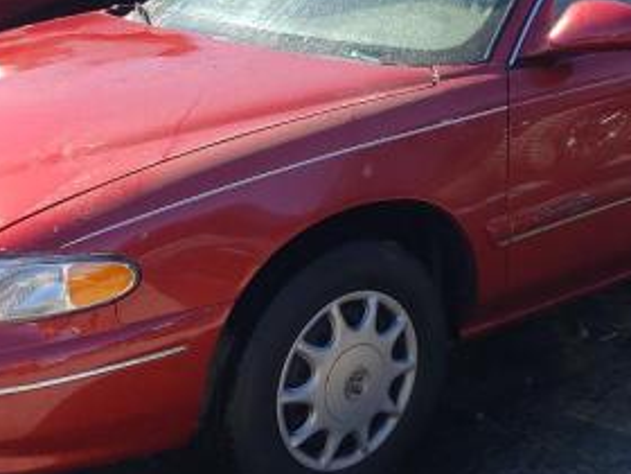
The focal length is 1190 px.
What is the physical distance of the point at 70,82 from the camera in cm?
317

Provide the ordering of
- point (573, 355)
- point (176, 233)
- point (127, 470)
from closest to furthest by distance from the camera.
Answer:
point (176, 233) → point (127, 470) → point (573, 355)

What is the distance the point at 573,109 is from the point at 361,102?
0.69 meters

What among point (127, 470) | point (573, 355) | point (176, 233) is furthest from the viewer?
point (573, 355)

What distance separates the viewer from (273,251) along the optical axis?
2705 millimetres

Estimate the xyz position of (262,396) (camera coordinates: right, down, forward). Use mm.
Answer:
(-123, 369, 2778)

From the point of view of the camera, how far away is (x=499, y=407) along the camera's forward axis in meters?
3.55

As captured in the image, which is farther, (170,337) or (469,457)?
(469,457)

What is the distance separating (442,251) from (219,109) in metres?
0.76

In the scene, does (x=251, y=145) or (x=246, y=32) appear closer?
(x=251, y=145)

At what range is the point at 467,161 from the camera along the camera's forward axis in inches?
120

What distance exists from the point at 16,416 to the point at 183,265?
0.46 meters

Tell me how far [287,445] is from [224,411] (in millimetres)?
189

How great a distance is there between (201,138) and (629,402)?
63.8 inches

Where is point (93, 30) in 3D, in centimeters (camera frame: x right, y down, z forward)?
(-71, -66, 379)

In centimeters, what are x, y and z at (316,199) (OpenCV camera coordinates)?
(0, -9, 276)

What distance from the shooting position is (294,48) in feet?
10.8

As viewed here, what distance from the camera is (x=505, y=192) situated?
3.17 m

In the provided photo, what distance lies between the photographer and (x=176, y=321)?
2597 millimetres

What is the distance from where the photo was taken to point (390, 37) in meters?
3.27

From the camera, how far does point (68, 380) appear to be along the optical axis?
8.19 feet

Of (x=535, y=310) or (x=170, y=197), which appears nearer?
(x=170, y=197)

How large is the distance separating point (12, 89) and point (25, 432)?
106 centimetres
